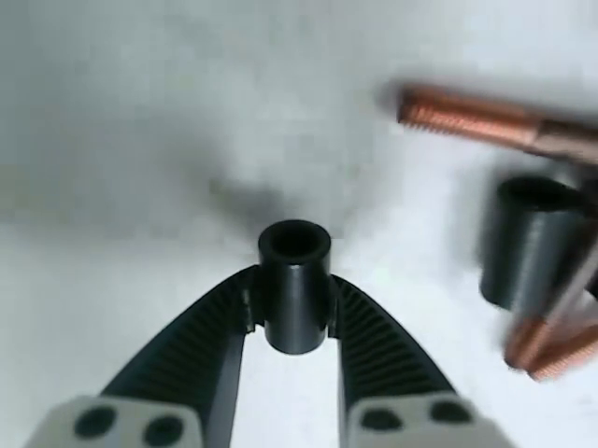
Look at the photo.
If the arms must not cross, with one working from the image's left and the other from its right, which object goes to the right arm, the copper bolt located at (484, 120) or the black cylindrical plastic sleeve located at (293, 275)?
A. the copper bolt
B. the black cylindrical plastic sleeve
A. the copper bolt
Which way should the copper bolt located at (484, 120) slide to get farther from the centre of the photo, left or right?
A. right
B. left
A. right
